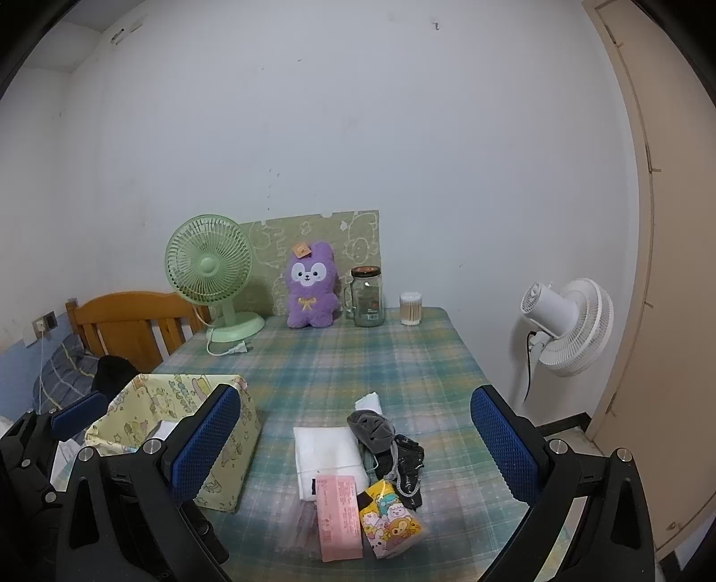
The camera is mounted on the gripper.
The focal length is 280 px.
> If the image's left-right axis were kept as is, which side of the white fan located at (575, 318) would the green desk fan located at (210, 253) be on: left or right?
left
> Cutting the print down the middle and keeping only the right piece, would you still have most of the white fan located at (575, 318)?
yes
